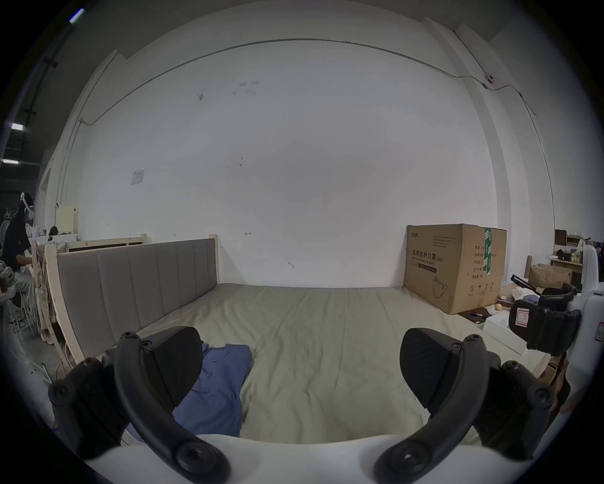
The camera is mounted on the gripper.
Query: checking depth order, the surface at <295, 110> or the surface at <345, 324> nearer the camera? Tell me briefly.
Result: Closer: the surface at <345, 324>
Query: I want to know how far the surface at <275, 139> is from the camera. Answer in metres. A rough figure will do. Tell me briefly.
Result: It's about 1.3 metres away.
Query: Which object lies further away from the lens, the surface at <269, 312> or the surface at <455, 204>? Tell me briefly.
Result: The more distant is the surface at <455, 204>.
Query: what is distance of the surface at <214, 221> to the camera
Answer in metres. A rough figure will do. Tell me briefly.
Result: Maybe 1.3 metres.
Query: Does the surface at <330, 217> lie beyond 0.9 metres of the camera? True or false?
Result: True
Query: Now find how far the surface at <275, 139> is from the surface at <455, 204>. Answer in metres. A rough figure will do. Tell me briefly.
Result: Somewhere around 1.7 metres.
